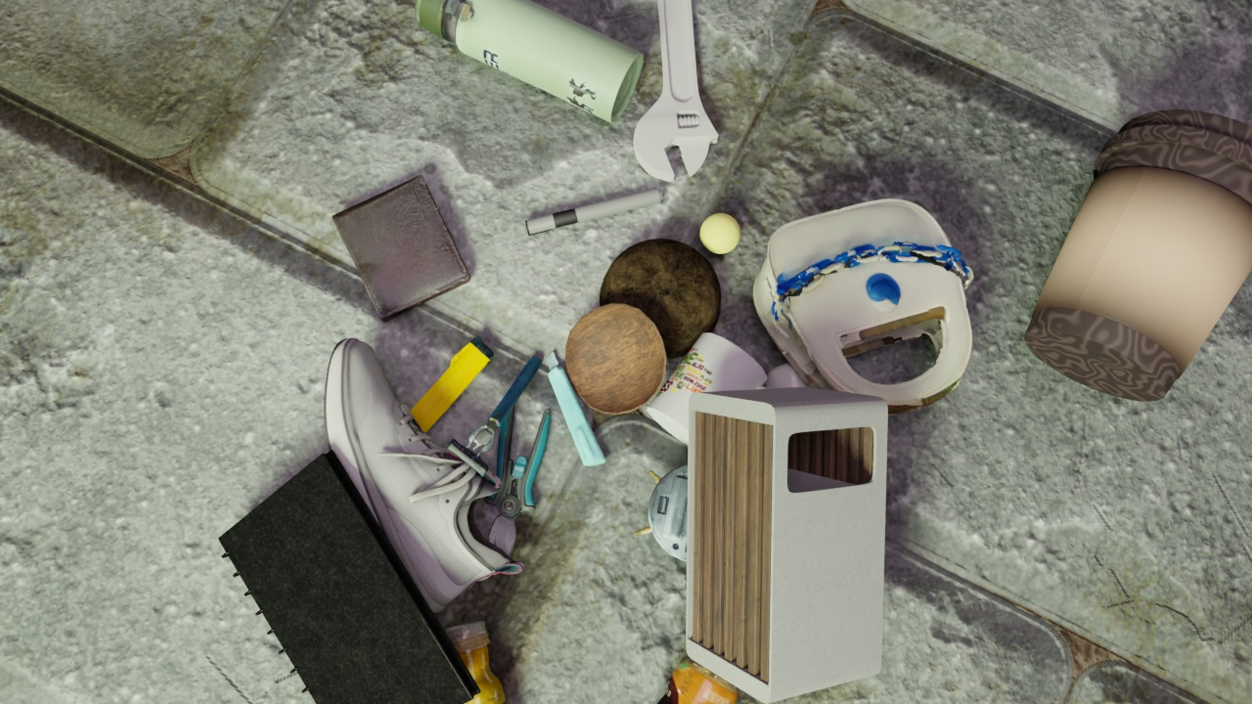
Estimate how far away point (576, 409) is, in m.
0.85
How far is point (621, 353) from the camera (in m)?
0.83
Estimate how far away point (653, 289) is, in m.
0.84
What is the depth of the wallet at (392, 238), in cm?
88.6
